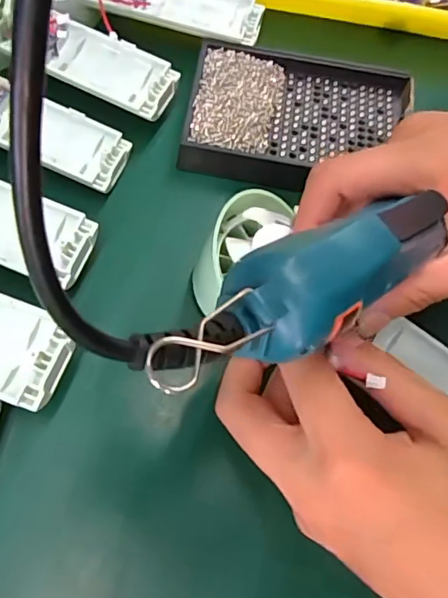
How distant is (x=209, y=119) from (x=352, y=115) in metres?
0.094

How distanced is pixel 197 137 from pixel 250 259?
161mm

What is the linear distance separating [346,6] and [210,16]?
0.313ft

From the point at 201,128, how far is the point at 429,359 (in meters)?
0.179

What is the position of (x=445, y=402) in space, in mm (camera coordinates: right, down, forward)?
(86, 40, 209)

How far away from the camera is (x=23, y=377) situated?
0.700ft

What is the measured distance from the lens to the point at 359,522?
18.7cm

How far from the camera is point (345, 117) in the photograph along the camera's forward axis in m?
0.319

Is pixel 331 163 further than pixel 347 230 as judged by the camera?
Yes

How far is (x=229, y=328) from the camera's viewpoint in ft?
0.460

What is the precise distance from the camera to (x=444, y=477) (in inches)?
7.19

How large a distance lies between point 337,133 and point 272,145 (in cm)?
4.3

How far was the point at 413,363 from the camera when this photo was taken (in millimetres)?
267

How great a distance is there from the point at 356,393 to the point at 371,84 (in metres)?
0.214

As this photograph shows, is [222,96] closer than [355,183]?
No

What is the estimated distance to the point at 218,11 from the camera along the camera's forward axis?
1.088 feet

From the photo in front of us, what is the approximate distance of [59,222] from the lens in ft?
0.831

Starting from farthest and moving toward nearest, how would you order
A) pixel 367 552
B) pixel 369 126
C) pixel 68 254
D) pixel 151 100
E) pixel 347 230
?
1. pixel 369 126
2. pixel 151 100
3. pixel 68 254
4. pixel 367 552
5. pixel 347 230

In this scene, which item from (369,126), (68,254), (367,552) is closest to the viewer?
(367,552)

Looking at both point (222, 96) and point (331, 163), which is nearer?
point (331, 163)

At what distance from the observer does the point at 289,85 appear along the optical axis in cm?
32.4

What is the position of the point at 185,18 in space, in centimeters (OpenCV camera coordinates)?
(-2.8, -19.4, 33.0)

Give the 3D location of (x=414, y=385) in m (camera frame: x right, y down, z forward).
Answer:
(0.075, 0.034, 0.212)
